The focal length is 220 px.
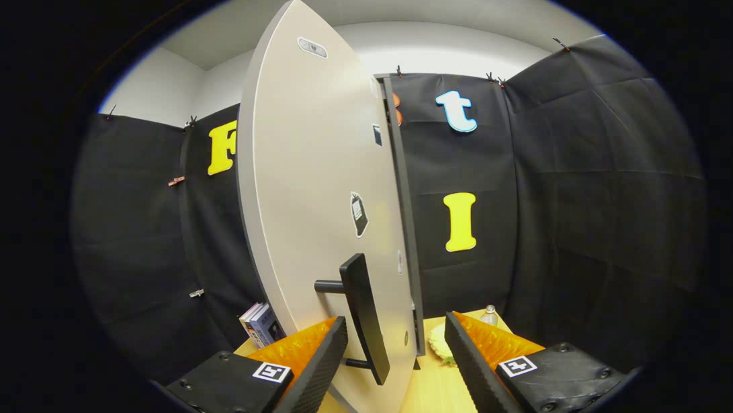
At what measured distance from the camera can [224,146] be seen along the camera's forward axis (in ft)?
2.948

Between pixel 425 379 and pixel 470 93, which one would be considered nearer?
pixel 425 379

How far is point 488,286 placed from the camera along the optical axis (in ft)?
3.324

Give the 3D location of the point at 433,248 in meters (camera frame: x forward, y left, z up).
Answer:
(1.021, -0.326, -0.233)

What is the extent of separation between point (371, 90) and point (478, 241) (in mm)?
961

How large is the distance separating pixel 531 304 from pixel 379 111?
1.248 m

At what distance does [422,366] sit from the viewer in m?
0.488

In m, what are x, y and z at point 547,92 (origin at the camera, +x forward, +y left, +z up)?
(0.588, -0.766, 0.623)

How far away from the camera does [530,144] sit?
0.816 meters

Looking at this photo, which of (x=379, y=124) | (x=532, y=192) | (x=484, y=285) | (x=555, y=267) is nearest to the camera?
(x=379, y=124)

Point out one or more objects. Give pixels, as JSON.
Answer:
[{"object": "black bar handle", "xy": [365, 316]}, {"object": "small clear bottle", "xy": [489, 315]}]

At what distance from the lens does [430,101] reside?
967 millimetres

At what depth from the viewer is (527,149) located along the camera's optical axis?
2.779 ft

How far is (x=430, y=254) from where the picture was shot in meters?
1.024

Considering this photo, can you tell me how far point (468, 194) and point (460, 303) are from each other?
0.691m

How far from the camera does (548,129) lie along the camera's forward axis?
0.671 metres

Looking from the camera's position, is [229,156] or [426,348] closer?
[426,348]

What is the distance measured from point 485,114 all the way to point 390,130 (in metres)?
0.845
